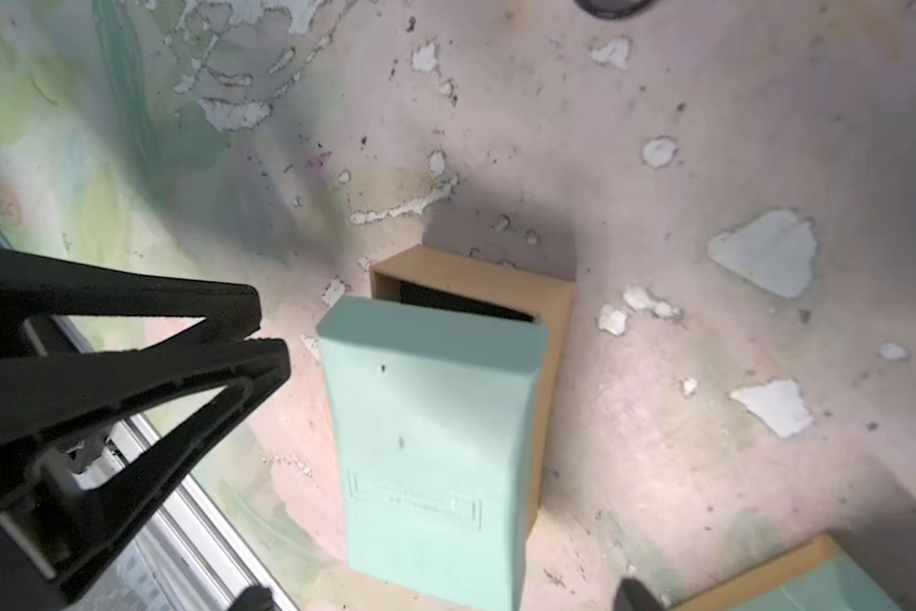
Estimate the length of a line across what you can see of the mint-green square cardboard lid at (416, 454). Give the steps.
Actual span ≈ 4.7 cm
Opposite edges: (337, 447), (530, 466)
Apparent span = √((530 − 337)² + (466 − 447)²) = 194 px
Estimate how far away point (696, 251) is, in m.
0.127
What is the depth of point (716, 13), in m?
0.112
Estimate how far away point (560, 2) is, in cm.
12.5
